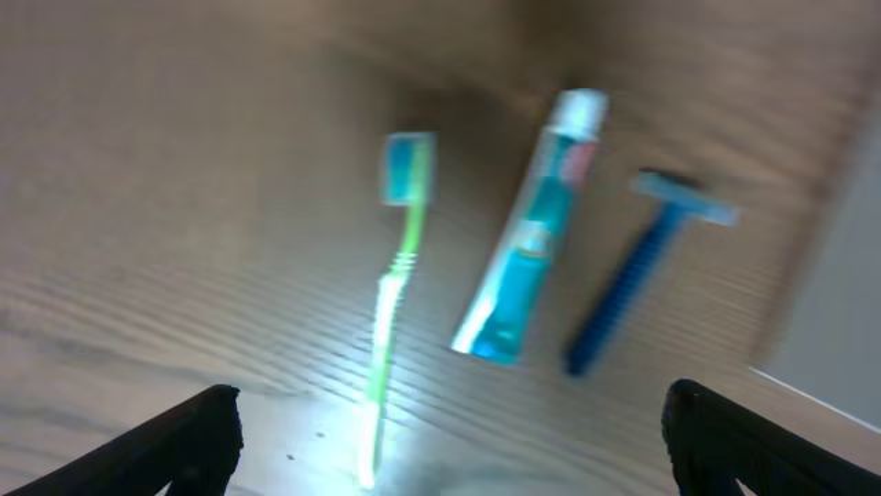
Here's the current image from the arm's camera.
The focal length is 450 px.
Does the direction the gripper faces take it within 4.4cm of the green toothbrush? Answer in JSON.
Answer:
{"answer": true}
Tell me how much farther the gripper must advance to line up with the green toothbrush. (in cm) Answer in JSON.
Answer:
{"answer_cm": 15.7}
